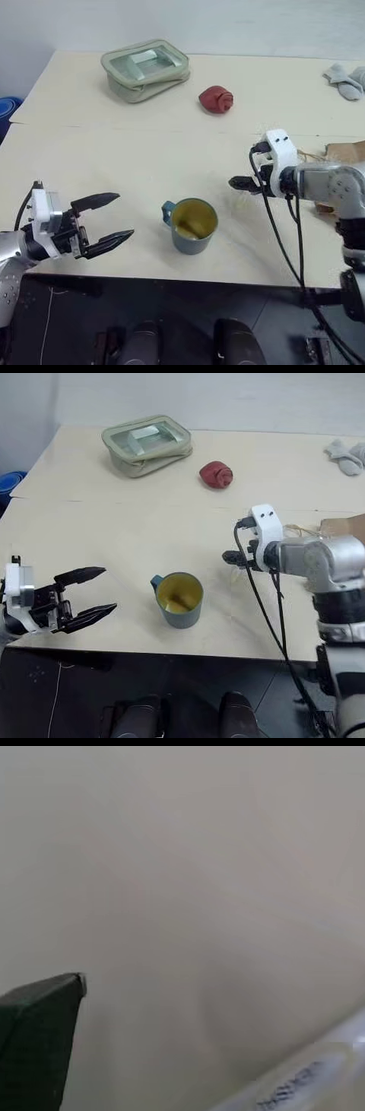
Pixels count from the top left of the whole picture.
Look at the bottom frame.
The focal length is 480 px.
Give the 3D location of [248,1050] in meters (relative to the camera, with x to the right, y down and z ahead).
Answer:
(0.017, 0.032, 0.124)

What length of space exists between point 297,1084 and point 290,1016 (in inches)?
0.69

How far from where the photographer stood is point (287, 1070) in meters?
0.119

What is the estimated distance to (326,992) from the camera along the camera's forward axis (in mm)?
125

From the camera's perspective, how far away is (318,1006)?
124 millimetres

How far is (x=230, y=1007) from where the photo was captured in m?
0.129

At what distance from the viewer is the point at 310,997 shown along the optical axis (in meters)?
0.126

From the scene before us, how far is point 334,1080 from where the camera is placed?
0.117 m

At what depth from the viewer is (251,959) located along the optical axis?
0.435 ft

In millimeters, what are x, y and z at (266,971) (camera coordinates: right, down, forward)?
(23, 12, 131)

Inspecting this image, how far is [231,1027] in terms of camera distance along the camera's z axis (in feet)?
0.417

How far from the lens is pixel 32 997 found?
81mm

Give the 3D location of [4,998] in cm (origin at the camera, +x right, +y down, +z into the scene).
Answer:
(-3.0, 1.2, 8.2)
